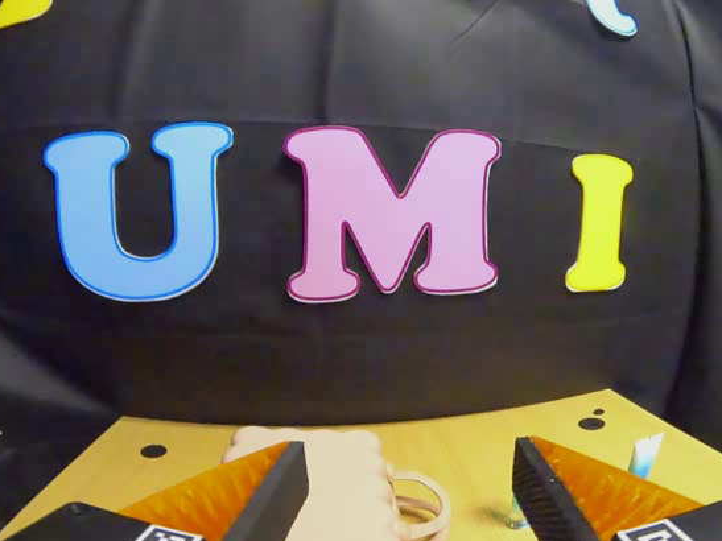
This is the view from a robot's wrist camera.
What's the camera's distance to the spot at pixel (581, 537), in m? ~0.073 m.
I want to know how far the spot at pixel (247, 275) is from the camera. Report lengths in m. ~0.713 m.
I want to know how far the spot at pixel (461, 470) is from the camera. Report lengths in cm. ~62.2 cm.
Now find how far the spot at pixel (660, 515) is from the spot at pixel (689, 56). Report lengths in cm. ~132.4 cm.
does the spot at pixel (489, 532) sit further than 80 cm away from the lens No.
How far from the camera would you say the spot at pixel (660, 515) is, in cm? ~7.2 cm.
